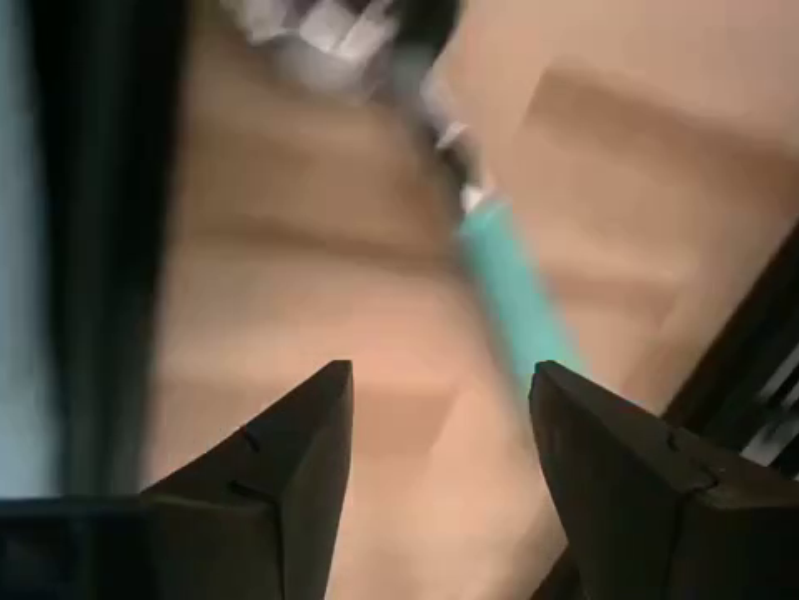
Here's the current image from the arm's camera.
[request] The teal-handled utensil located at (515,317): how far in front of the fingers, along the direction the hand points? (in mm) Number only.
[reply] 30
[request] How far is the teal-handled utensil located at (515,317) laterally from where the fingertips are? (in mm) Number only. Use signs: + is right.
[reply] 17
